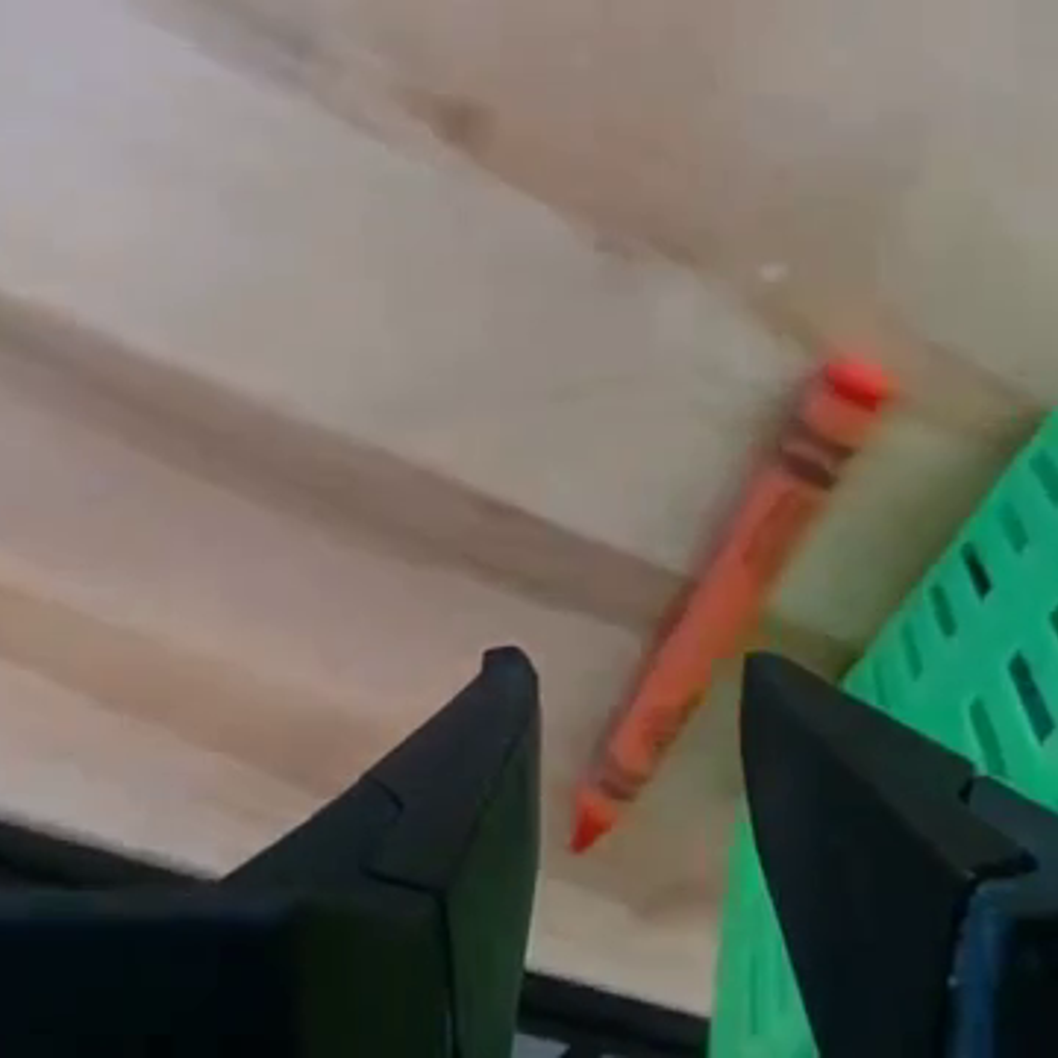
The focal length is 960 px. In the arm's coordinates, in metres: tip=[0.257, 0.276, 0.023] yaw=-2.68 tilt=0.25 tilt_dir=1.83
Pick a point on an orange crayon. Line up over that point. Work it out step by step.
Orange crayon: pixel (730, 598)
Going straight down, the gripper lands at: (651, 544)
Gap right in the picture: about 0.011 m
Gap up in the picture: about -0.005 m
Picture right, in the arm's axes = (cos(yaw), sin(yaw)) = (cos(-2.68), sin(-2.68)) = (-0.895, -0.445)
Picture up, in the arm's axes = (-sin(yaw), cos(yaw)) = (0.445, -0.895)
Move = gap right * picture right + gap up * picture up = 0.011 * (-0.895, -0.445) + (-0.005) * (0.445, -0.895) = (-0.012, 0.000) m
Target = tip + move = (0.257, 0.276) + (-0.012, 0.000) = (0.245, 0.276) m
Length of the move = sqrt((-0.012)^2 + 0.000^2) = 0.012 m
Already lined up (within 0.02 m)? 0.012 < 0.02, so yes
